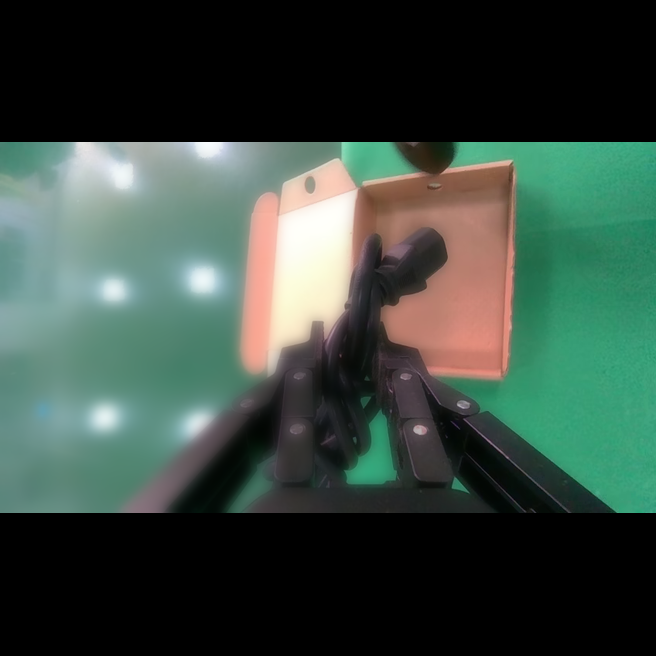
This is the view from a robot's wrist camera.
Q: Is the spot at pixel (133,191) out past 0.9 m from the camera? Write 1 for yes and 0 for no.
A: 0
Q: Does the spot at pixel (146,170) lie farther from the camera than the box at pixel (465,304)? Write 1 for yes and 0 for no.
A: 1
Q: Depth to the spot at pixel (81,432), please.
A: 0.668 m.
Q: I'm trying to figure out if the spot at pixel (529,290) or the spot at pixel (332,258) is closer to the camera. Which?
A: The spot at pixel (529,290).
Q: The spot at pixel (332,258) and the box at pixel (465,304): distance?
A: 0.169 m.
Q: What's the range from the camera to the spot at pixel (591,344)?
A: 0.333 m.
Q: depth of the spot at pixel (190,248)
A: 0.582 m.
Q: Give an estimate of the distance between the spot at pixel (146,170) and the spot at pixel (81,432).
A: 0.529 m.
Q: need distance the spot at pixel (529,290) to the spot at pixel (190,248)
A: 0.517 m.
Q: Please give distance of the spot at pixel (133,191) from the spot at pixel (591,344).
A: 0.763 m.
